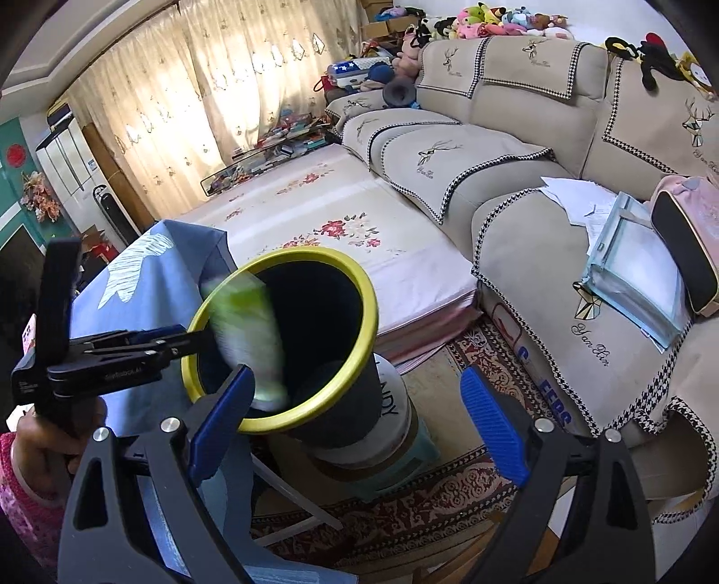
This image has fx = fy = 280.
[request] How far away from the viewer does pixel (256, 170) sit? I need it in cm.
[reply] Approximately 214.5 centimeters.
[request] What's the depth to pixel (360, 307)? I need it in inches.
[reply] Approximately 11.4 inches.
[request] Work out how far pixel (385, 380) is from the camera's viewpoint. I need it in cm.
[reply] Somewhere near 45.2 centimeters.
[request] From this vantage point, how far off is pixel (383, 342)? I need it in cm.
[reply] Somewhere near 81.9 centimeters.
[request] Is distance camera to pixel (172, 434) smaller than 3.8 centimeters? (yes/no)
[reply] No.
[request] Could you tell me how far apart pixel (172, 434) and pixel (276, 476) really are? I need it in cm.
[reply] Roughly 58.2 centimeters in a straight line.
